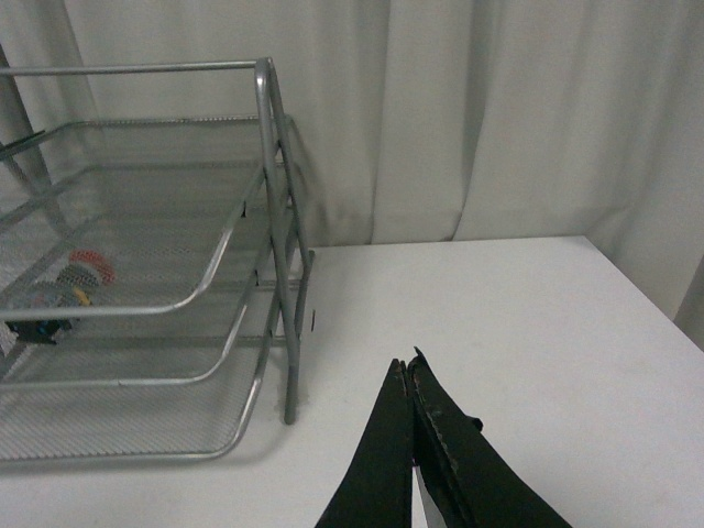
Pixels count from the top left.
What is the lateral distance, with direction, from the gripper tips to the rack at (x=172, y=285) in m?
=> 0.124 m to the left
how far ahead of the gripper tips is the rack along its axis
I need it in m.
=> about 0.161 m
